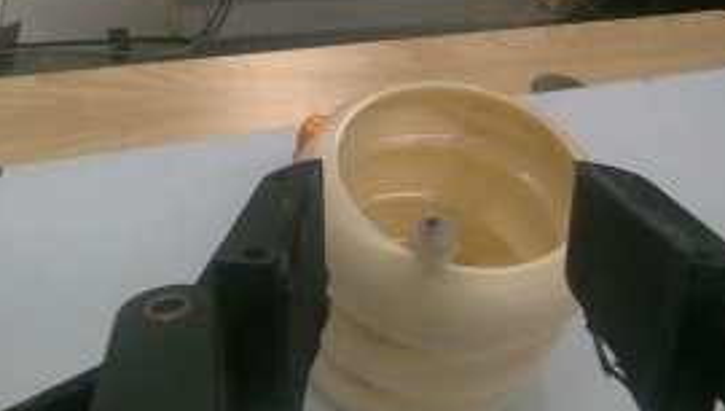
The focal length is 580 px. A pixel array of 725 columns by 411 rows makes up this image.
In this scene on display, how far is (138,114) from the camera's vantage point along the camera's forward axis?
0.352 metres

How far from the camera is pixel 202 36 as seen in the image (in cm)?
146.5

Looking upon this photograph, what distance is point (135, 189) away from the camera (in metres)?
0.287

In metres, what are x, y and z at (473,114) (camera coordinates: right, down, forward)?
(0.042, -0.034, 0.216)

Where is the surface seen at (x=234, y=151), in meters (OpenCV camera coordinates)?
(-0.067, -0.029, 0.312)

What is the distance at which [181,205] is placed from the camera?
0.284 m

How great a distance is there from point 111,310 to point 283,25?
4.535 feet

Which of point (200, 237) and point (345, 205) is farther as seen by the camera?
point (200, 237)

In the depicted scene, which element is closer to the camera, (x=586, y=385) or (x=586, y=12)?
(x=586, y=385)

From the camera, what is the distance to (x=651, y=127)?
1.196 ft

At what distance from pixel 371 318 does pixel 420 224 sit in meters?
0.040

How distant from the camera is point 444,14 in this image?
5.434 ft

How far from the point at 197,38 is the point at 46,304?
52.56 inches

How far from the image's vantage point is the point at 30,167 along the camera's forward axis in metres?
0.290

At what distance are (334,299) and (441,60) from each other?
284 mm

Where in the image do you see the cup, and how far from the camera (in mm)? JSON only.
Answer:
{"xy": [452, 307], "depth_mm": 156}

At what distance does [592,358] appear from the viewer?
24.9cm

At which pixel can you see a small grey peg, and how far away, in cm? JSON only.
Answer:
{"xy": [430, 232], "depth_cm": 14.0}
